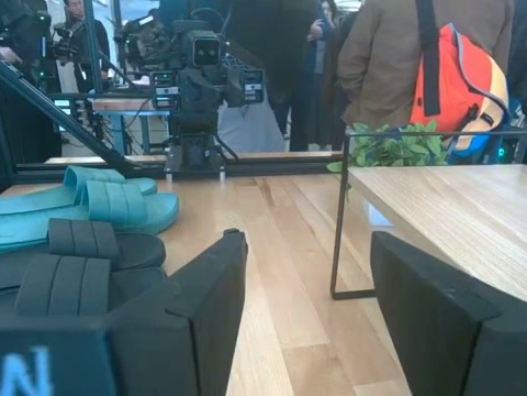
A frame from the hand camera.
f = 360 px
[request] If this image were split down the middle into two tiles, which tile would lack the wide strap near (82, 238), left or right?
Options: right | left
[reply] right
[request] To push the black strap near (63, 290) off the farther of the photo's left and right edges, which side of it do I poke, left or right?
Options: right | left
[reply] left
